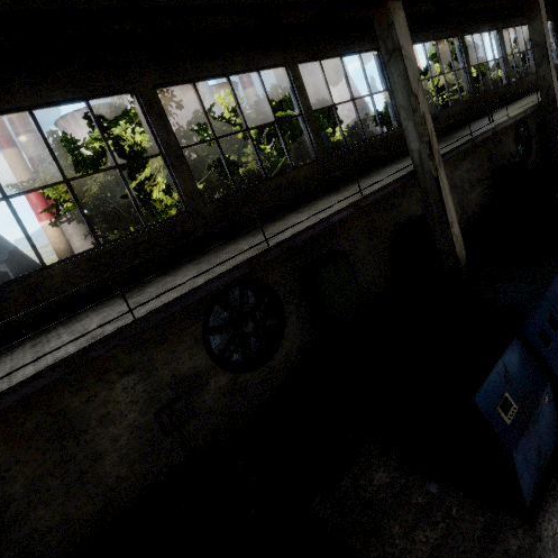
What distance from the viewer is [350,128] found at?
95.9 feet

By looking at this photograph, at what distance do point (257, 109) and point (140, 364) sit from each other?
724 inches

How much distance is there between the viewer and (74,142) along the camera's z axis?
1452cm

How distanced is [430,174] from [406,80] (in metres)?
2.11

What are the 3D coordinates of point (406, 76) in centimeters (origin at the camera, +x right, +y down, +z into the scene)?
(277, -435, 719)

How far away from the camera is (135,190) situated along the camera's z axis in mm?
13279

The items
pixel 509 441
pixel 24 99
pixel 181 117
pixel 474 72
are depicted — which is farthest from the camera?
pixel 181 117

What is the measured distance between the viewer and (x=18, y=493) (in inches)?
255

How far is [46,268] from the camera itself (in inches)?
257

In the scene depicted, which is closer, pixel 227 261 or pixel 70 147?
pixel 227 261

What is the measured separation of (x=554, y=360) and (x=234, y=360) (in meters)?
6.61

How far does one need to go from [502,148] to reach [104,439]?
18914mm

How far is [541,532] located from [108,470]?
6959mm

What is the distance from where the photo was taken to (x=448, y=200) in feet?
26.8

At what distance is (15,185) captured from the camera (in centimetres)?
1395

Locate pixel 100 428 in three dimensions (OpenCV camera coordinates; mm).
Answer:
(-3241, 2699, 7106)

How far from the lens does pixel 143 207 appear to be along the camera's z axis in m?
14.5

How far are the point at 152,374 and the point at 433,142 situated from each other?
7869mm

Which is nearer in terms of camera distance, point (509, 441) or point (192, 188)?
point (509, 441)

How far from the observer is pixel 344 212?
7.09 m

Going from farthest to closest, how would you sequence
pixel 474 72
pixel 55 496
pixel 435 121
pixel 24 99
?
pixel 474 72 → pixel 435 121 → pixel 55 496 → pixel 24 99

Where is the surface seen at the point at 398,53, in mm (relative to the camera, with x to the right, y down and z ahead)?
(2547, -4807, 7094)

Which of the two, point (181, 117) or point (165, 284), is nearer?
point (165, 284)
